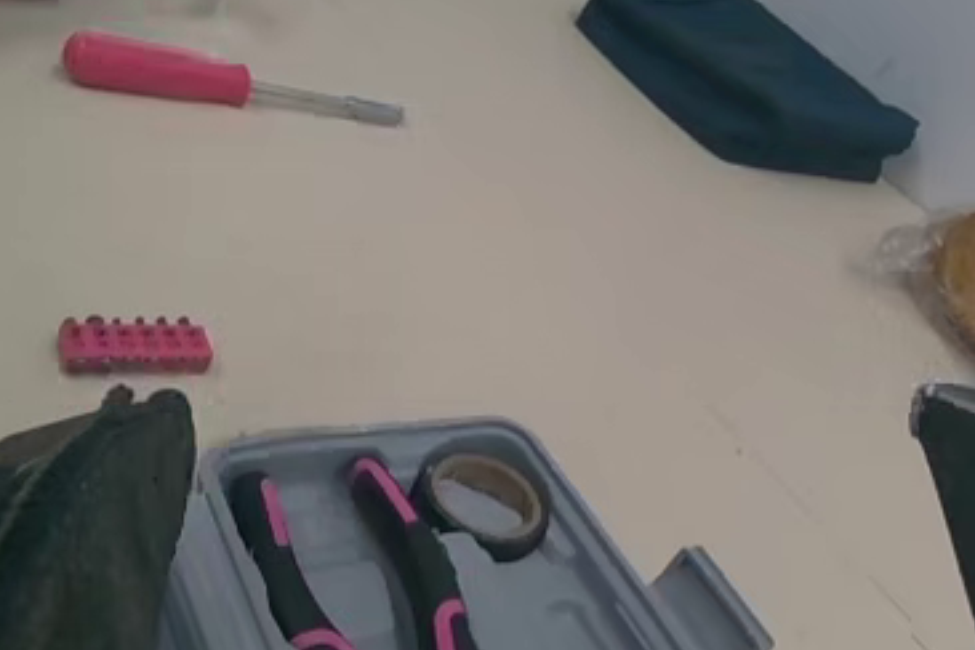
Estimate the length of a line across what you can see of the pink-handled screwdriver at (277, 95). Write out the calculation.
Actual size ≈ 17.4 cm
Edge pixels: (63, 53), (403, 120)
Size in pixels = √((403 - 63)² + (120 - 53)²) = 347 px
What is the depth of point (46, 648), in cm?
6.4
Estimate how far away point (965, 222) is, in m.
0.63
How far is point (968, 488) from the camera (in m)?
0.09
